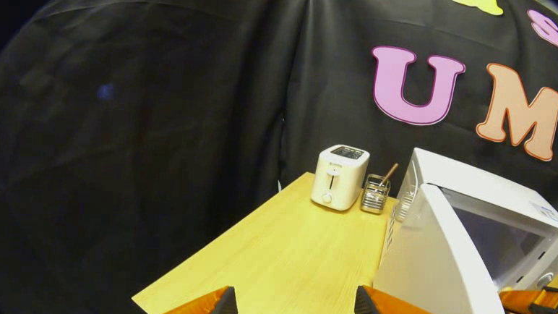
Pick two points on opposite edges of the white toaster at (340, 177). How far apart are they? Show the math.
True size: about 13.5 cm
Opposite edges: (315, 171), (362, 183)
Size in the image = sqrt((362 - 315)^2 + (183 - 171)^2) = 49 px
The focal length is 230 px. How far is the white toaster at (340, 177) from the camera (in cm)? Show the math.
Distance from the camera = focal length * true size / size in the image = 230 * 13.5 / 49 = 63.4 cm
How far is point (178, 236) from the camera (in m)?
0.569
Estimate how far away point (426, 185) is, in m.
0.297
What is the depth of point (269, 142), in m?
0.871
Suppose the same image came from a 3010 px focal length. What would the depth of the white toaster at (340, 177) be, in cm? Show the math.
Distance from the camera = focal length * true size / size in the image = 3010 * 13.5 / 49 = 829.3 cm
